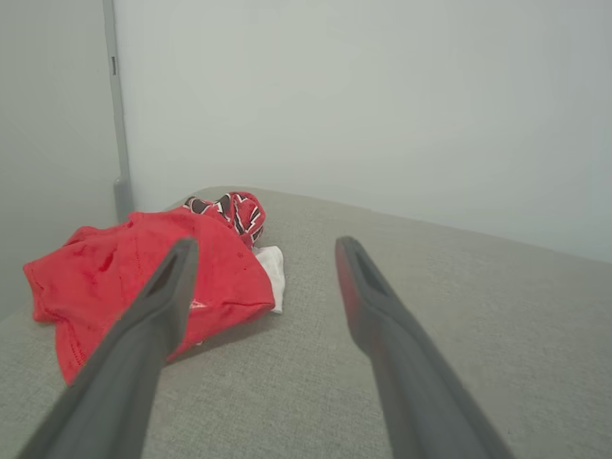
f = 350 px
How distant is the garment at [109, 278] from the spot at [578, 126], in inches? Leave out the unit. 27.6
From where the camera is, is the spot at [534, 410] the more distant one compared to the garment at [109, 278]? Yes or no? No
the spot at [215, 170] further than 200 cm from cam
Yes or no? No
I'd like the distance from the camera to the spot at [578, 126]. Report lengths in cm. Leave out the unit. 57.2
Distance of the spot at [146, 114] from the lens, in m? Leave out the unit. 0.761
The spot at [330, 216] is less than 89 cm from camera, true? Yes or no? Yes
